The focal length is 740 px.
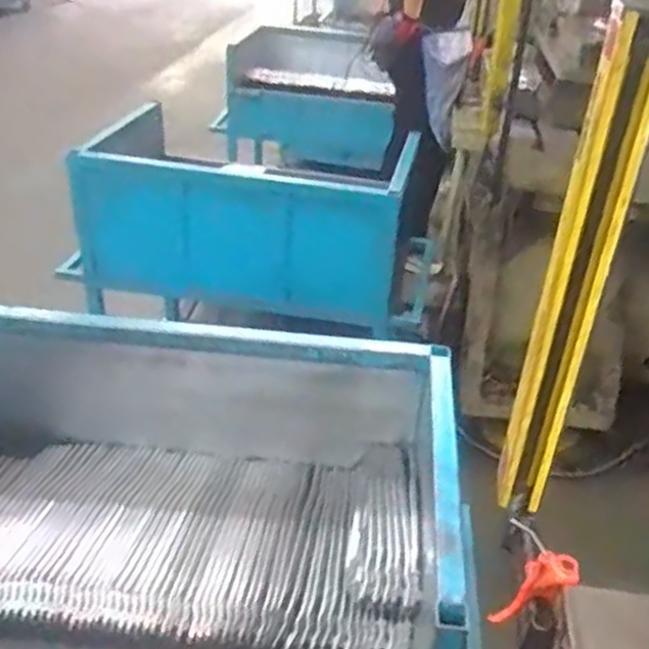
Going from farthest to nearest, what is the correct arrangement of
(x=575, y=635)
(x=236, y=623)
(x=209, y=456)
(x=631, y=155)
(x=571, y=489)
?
1. (x=571, y=489)
2. (x=209, y=456)
3. (x=236, y=623)
4. (x=575, y=635)
5. (x=631, y=155)

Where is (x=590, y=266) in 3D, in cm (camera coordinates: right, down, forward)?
(26.6, -5.8, 73.8)

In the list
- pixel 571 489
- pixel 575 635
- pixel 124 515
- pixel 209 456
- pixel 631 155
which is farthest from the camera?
pixel 571 489

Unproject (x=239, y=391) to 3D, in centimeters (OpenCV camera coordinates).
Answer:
(-17.5, 14.0, 154.2)

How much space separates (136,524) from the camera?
1371 millimetres

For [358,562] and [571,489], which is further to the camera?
[571,489]

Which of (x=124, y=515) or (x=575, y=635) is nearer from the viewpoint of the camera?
(x=575, y=635)

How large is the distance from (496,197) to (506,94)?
45.7 cm

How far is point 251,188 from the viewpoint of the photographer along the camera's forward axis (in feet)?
7.517

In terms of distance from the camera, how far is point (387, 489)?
4.546 ft

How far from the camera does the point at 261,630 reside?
121.1 cm

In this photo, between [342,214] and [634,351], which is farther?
[634,351]

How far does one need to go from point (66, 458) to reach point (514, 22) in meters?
1.660

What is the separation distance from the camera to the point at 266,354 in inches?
58.39

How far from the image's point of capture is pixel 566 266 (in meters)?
0.737

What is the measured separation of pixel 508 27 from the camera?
7.002 feet

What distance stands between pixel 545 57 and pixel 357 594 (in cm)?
213.4

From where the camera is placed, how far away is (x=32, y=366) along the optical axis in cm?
149.3

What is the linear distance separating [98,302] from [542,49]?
5.812ft

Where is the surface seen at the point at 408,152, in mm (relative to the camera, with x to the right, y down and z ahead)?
(267, -544, 2391)

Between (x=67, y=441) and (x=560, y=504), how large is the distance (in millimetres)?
1678

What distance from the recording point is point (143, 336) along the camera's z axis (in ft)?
4.911

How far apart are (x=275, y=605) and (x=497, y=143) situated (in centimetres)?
164.8
